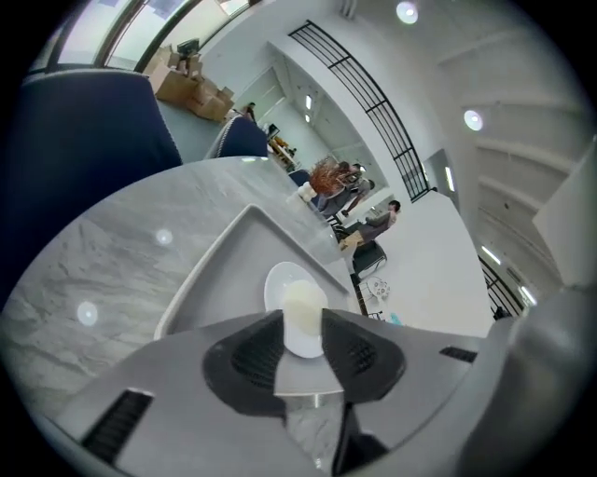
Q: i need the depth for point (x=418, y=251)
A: 101.4in
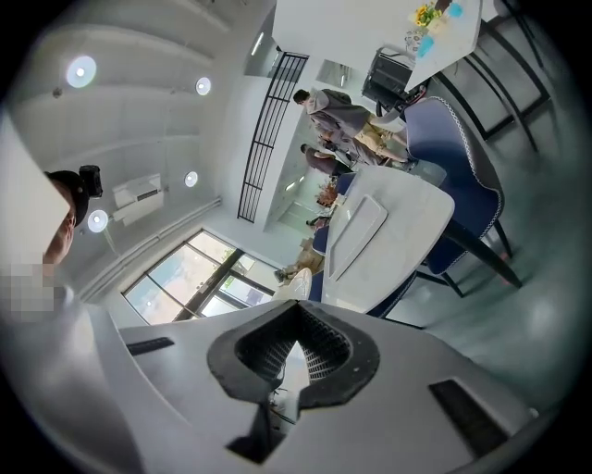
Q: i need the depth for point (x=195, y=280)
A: 127.0in
